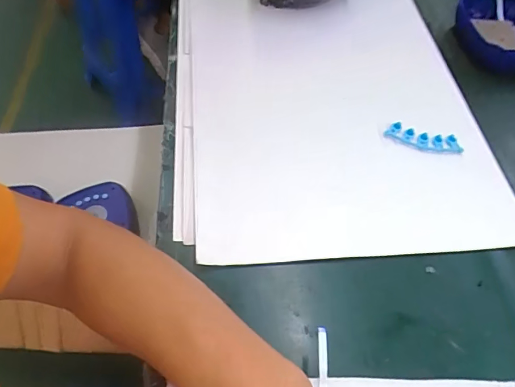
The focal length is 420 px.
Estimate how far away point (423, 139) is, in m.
0.53
